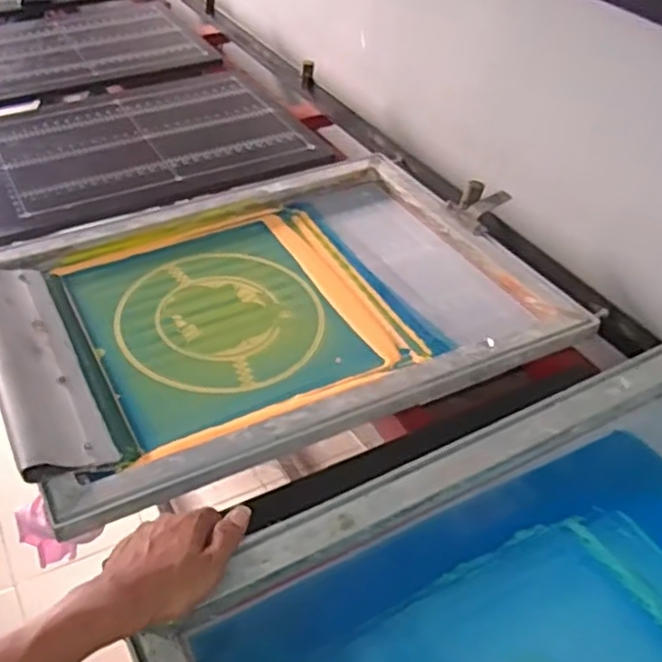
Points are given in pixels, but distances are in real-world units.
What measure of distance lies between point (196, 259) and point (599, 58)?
594 mm

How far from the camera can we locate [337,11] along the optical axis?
141.0cm

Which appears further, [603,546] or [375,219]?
[375,219]

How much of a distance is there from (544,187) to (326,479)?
59.9cm

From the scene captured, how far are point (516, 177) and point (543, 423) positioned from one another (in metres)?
0.548

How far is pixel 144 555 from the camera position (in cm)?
49.9

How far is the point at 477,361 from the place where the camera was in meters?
0.830

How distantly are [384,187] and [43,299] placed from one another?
0.546 meters

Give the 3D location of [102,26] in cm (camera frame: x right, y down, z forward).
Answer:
(-51.1, -68.3, 152.8)

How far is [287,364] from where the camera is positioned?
0.832m

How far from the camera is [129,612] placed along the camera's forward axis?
0.468 m

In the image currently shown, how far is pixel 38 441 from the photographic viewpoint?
660 millimetres

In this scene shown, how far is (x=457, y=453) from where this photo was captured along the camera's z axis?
0.656m

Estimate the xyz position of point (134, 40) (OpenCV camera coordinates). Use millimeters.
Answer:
(-426, -630, 1486)

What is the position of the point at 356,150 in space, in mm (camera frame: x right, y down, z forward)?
(44, -342, 1363)

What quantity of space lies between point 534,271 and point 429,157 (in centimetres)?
41.3

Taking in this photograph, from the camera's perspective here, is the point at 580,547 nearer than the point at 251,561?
No

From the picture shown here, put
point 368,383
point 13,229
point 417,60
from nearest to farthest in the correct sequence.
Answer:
point 368,383 → point 13,229 → point 417,60

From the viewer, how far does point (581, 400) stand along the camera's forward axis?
2.334 feet

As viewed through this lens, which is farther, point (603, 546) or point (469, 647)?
point (603, 546)

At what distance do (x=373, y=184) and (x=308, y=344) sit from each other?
0.372 metres

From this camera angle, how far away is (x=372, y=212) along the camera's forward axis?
3.551ft

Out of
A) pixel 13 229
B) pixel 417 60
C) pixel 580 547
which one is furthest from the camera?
pixel 417 60
